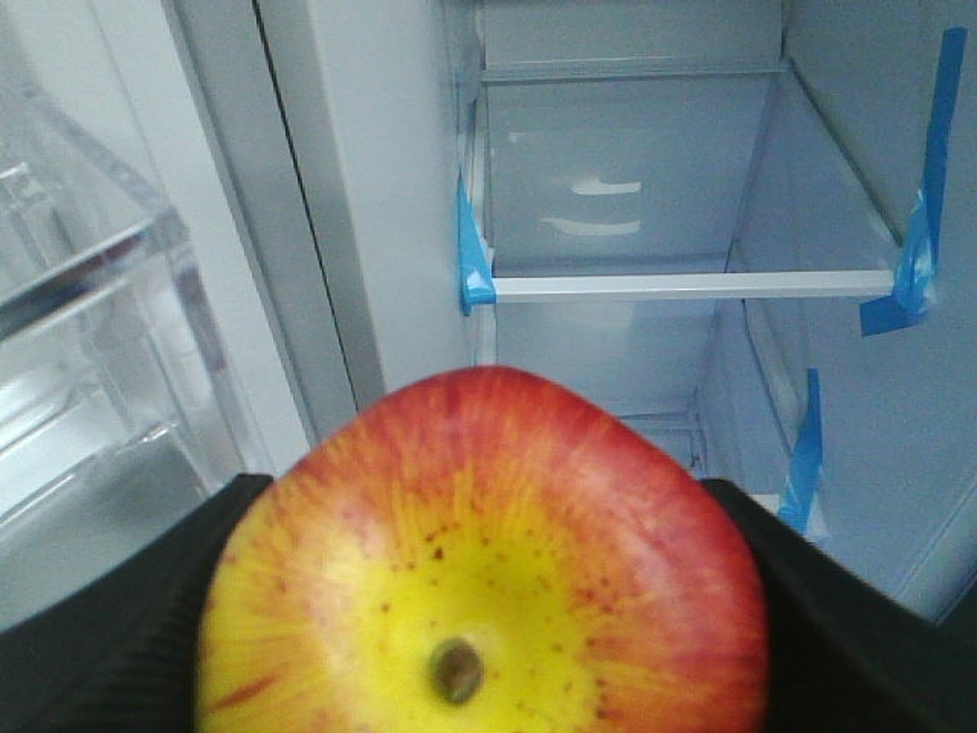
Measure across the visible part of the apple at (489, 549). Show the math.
True span: about 6.6 cm
Edge pixels: (225, 549), (748, 549)
Span in pixels = 748 - 225 = 523 px
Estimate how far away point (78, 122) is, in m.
0.182
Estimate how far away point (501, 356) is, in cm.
100.0
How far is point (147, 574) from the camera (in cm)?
8.4
